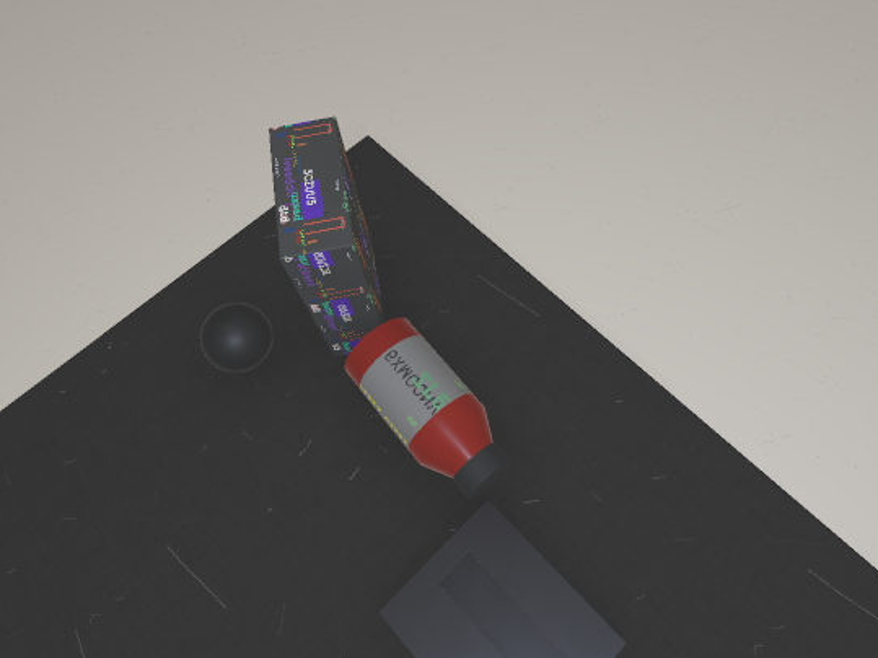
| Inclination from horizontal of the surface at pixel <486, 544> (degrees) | 0 |
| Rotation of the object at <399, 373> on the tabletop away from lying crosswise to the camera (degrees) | 51 |
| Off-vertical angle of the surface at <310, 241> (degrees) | 89 |
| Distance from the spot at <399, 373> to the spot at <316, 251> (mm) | 92 |
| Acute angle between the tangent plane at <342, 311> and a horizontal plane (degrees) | 90 |
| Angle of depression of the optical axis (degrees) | 67 |
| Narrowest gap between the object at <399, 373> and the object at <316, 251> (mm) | 4 |
